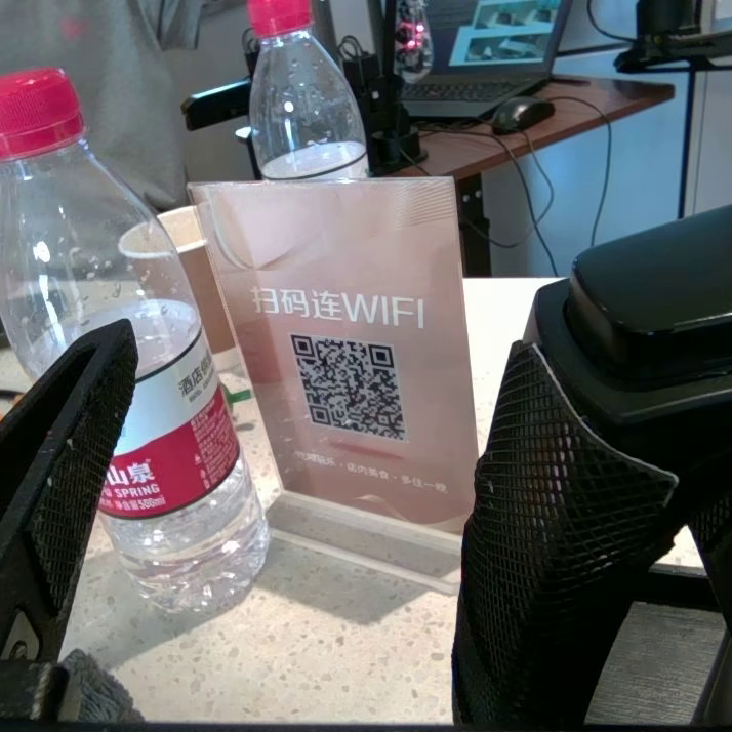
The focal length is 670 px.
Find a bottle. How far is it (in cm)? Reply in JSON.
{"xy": [84, 254], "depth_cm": 20.4}
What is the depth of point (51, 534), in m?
0.08
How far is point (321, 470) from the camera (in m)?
0.30
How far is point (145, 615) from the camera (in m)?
0.28
